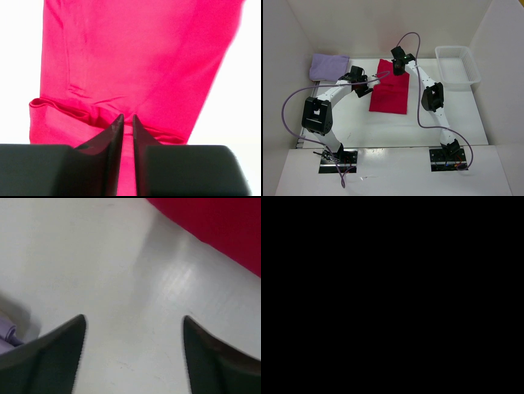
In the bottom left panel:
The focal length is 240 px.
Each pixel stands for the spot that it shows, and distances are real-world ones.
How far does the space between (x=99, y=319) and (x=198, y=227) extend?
0.142 meters

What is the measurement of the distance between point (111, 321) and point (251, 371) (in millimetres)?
201

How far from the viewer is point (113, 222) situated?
0.210m

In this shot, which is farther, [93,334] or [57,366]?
[93,334]

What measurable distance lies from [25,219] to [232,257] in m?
0.202

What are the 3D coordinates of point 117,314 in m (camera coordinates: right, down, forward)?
(-0.013, 0.020, 0.250)

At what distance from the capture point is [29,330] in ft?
1.034

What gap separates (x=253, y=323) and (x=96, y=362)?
183 millimetres

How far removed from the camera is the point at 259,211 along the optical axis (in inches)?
6.16

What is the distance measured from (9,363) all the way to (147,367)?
205mm

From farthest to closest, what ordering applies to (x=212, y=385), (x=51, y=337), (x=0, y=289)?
(x=0, y=289)
(x=51, y=337)
(x=212, y=385)

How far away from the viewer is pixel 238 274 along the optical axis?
0.187 meters

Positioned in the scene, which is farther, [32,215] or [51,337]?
[32,215]

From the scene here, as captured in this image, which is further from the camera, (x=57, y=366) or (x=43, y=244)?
(x=43, y=244)

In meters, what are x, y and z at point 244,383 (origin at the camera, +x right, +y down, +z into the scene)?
(0.028, 0.022, 0.057)

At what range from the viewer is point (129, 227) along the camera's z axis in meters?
0.206

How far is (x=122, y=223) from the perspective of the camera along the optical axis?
0.680ft

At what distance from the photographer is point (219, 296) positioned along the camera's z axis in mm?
201

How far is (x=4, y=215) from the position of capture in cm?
25.4

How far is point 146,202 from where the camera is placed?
0.629ft

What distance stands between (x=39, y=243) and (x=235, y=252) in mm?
191

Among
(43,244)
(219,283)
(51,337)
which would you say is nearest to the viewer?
(51,337)

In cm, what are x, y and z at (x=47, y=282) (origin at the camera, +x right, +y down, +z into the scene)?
(-9.3, -1.5, 26.9)
